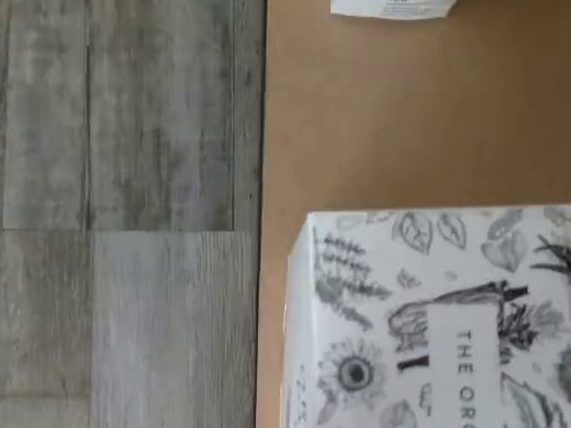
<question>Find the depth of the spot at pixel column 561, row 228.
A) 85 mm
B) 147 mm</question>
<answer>B) 147 mm</answer>
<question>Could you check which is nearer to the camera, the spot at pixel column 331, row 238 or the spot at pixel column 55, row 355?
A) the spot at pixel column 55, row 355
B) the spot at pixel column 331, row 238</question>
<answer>B) the spot at pixel column 331, row 238</answer>
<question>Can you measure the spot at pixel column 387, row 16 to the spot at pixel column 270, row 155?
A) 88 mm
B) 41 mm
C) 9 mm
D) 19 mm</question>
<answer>A) 88 mm</answer>
